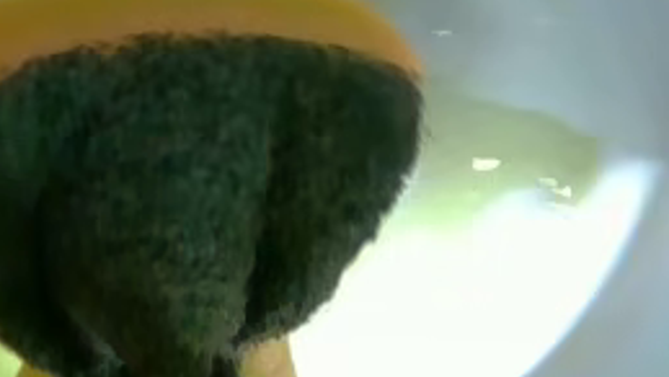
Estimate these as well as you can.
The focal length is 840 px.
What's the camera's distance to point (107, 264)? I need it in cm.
8.0 cm.
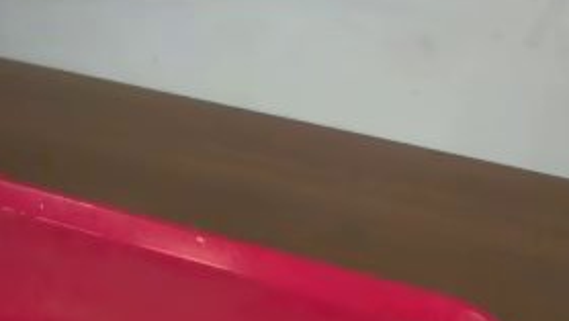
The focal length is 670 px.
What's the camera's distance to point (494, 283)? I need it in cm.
43.5 cm.
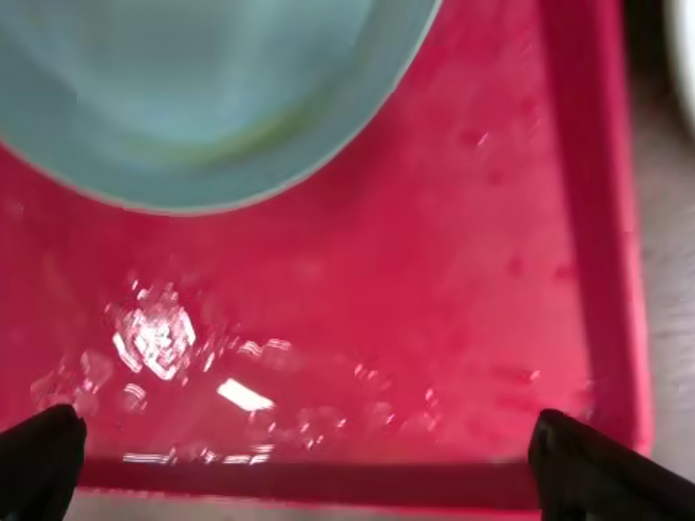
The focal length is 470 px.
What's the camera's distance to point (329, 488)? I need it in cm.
21.5 cm.
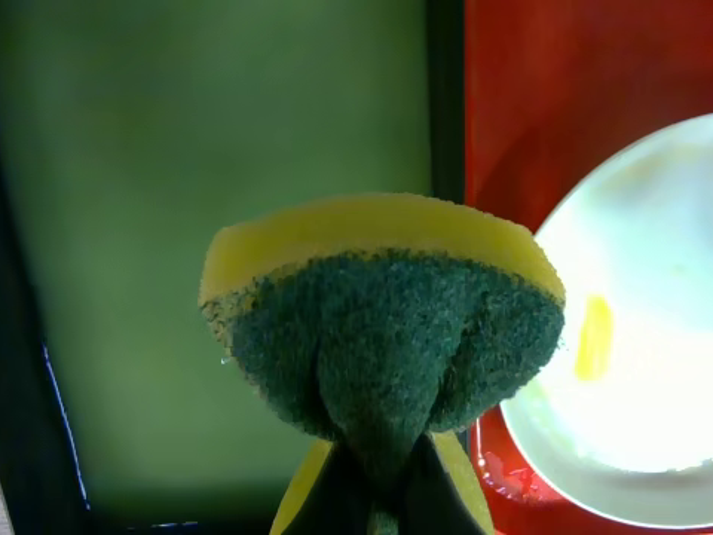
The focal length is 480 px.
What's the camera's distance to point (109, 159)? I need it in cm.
20.2 cm.
